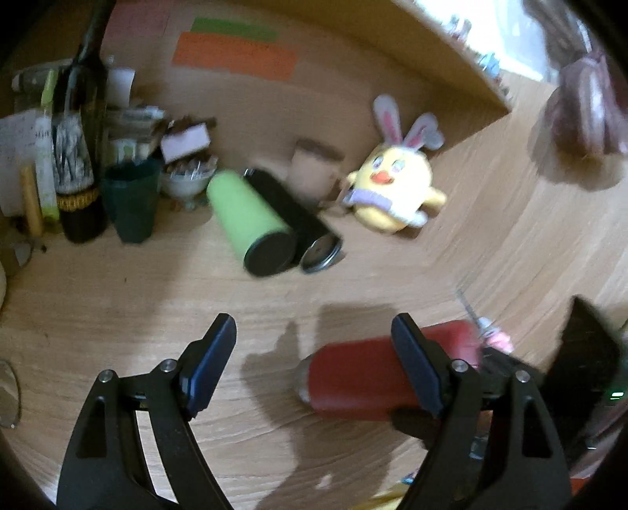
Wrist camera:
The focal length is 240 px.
Does the green tumbler @ x=262, y=241 have a width below 4.4 inches? Answer yes or no.
=> Yes
What camera-frame translation would place the dark green cup @ x=129, y=186 exactly where the green tumbler @ x=262, y=241 is (left/right, up/down, forward/back)? In inches, please. Use signs: + is left and up and forward.
=> [-5.1, -2.1, 2.3]
